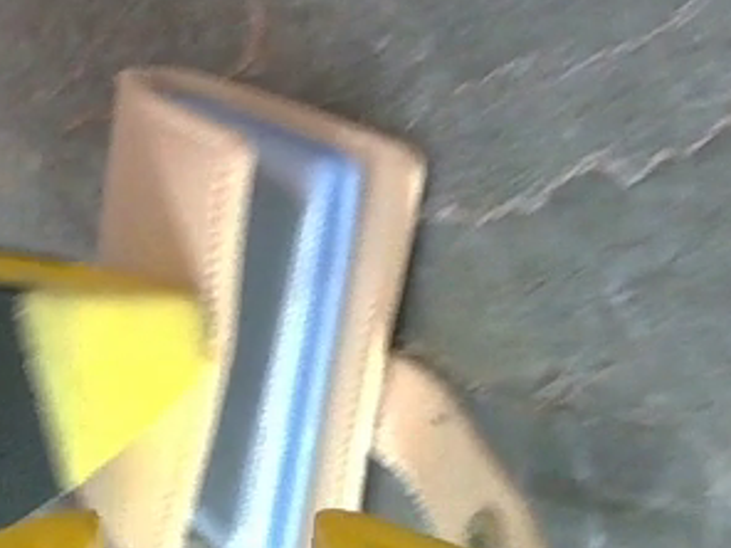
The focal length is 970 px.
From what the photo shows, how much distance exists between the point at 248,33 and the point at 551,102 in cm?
8.1

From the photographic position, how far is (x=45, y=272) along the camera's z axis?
180mm

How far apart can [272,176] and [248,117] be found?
0.019 m

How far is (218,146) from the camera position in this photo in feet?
0.592

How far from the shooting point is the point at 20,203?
0.308 m

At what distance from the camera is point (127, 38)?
252 mm

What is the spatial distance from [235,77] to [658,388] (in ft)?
0.381

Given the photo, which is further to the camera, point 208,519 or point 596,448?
point 208,519

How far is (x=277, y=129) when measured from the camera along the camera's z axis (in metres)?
0.198

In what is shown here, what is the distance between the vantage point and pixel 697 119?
15.0 cm

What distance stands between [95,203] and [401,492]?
128mm

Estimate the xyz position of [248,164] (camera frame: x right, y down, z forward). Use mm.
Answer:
(-23, -21, 183)

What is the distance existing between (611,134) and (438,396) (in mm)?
58

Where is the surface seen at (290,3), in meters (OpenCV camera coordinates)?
(-0.016, -0.059, 0.207)

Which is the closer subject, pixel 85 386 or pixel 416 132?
pixel 85 386

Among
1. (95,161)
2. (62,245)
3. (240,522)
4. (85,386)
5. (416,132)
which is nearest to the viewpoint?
(85,386)

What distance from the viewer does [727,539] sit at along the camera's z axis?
157mm

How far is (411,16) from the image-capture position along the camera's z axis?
18.4 centimetres

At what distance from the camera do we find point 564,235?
6.62 inches

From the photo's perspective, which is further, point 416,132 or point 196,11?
point 196,11

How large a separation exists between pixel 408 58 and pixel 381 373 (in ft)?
0.204

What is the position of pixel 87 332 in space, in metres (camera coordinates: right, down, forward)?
(-0.048, 0.010, 0.164)

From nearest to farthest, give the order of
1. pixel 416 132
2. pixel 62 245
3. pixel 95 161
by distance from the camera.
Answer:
pixel 416 132, pixel 95 161, pixel 62 245
